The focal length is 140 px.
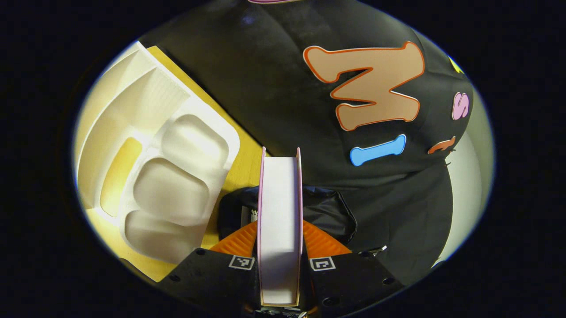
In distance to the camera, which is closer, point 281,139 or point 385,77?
point 385,77

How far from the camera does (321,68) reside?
8.95 inches

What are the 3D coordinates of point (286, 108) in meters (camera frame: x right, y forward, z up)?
(0.011, 0.352, 0.160)

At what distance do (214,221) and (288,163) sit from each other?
0.266m

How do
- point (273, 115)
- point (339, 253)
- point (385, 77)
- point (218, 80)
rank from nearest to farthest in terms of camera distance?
point (339, 253), point (385, 77), point (218, 80), point (273, 115)

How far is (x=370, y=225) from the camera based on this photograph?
0.679 m

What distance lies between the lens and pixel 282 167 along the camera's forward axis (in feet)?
0.400

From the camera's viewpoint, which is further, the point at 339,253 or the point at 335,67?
the point at 335,67

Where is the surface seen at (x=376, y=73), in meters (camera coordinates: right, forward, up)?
(0.208, 0.203, 0.221)

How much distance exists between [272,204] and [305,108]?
0.312 m

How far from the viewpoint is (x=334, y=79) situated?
0.814 feet

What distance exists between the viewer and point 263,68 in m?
0.248

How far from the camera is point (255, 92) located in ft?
1.035

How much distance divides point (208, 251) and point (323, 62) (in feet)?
1.163

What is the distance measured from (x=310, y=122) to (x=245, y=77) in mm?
221

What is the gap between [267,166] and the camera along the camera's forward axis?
0.396 ft

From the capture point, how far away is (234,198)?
315 mm

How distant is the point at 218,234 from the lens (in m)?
0.262

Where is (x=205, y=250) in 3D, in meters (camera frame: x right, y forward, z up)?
(-0.048, 0.062, -0.063)

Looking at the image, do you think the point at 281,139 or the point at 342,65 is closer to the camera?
the point at 342,65

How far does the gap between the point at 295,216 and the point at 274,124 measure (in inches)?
14.11

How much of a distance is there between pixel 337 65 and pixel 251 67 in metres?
0.185

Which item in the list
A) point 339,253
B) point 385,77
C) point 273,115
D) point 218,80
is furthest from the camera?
point 273,115
